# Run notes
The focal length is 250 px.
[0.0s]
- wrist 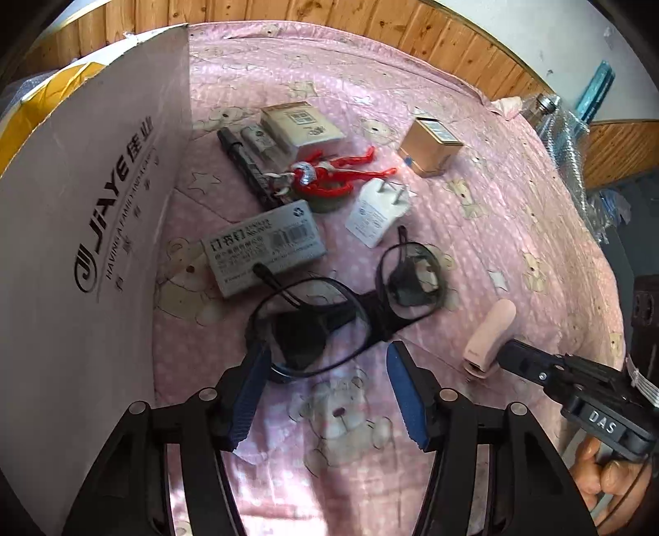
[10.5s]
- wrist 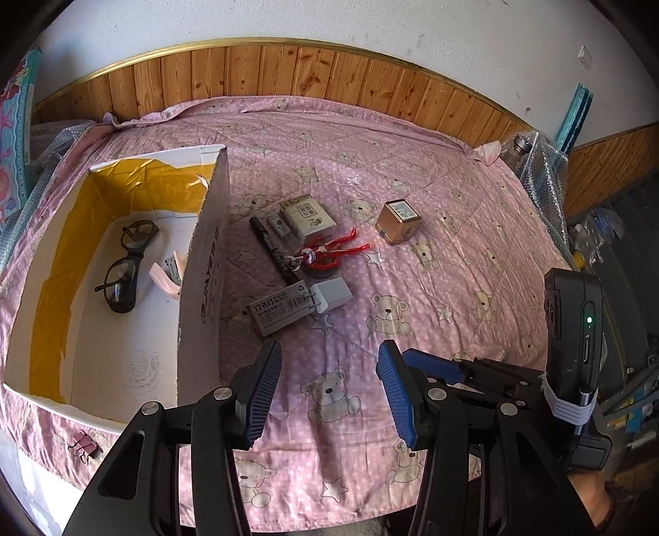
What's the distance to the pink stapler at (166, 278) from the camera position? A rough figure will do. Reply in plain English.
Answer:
The pink stapler at (166, 278) sits about 25 cm away.
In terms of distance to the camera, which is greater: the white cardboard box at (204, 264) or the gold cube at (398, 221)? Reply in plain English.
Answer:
The gold cube is more distant.
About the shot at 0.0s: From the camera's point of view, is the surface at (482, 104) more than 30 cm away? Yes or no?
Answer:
Yes.
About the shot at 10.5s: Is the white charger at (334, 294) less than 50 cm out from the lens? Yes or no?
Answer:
Yes.
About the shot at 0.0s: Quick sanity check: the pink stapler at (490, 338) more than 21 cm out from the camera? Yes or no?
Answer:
No.
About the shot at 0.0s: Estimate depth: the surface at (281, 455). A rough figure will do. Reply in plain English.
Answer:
I'd estimate 11 cm.
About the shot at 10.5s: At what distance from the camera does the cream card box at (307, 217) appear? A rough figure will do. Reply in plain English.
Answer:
34 cm.
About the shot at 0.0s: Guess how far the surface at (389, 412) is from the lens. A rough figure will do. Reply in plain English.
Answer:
Somewhere near 14 cm.
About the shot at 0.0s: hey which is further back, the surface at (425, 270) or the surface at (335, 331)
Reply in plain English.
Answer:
The surface at (425, 270), I'd say.
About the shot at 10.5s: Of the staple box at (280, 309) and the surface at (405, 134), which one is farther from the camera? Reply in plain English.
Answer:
Looks like the surface at (405, 134).
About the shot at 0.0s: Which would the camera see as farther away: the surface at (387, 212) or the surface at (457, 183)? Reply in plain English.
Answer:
Farther: the surface at (457, 183)
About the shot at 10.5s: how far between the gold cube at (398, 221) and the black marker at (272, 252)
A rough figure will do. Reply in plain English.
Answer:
It comes to 18 cm.
